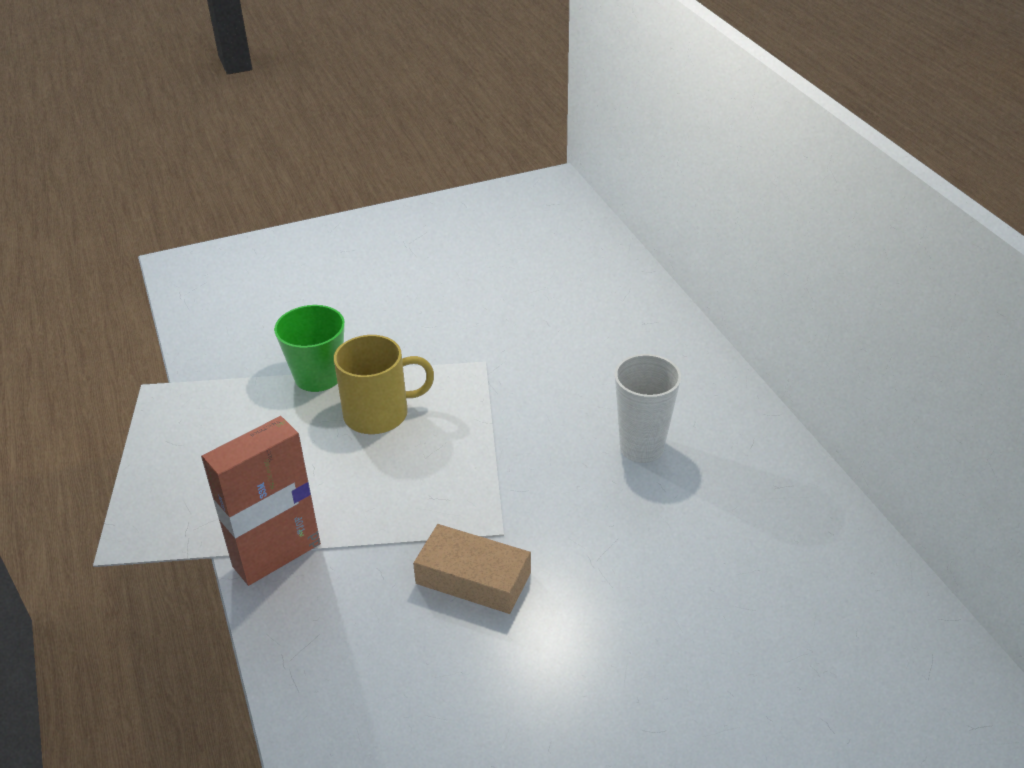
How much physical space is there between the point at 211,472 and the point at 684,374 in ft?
2.062

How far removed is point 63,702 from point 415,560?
1.070 m

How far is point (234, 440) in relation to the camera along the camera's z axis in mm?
1083

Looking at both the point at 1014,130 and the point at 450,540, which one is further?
the point at 1014,130

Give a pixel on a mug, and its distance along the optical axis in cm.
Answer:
(378, 392), 129.1 cm

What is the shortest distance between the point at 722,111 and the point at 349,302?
0.573 meters

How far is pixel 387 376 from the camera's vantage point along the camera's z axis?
4.212 ft

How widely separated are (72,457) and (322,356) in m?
1.240

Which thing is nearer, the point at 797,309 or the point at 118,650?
the point at 797,309

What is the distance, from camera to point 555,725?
102.7 cm

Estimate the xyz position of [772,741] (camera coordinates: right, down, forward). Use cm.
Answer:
(24.0, 33.0, 101.0)

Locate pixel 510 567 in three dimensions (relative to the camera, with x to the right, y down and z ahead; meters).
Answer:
(-0.002, 0.189, 1.128)

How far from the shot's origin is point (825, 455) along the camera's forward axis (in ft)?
4.245

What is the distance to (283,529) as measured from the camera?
1147 millimetres

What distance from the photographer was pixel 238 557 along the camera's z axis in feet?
3.717

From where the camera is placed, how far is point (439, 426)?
1340 mm

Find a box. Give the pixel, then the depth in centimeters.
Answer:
[262, 499], 110.4 centimeters

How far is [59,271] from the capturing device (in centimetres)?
288.6

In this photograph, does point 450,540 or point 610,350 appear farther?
point 610,350
